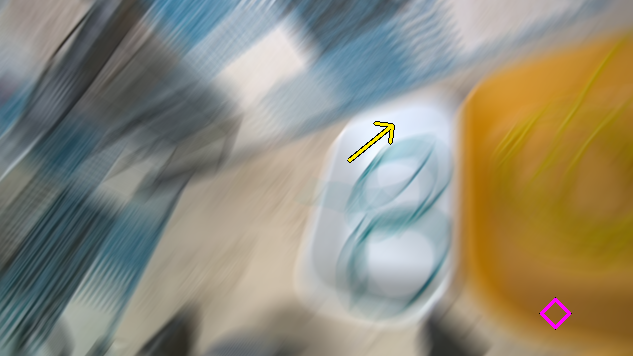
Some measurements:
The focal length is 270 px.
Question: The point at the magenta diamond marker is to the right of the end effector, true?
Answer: yep

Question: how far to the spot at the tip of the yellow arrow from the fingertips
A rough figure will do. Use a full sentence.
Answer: The spot at the tip of the yellow arrow lies roughly 335 mm from the fingertips.

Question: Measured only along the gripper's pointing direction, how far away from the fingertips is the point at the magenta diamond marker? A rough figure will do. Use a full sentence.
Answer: To be level with the point at the magenta diamond marker, the gripper must still advance 86 mm.

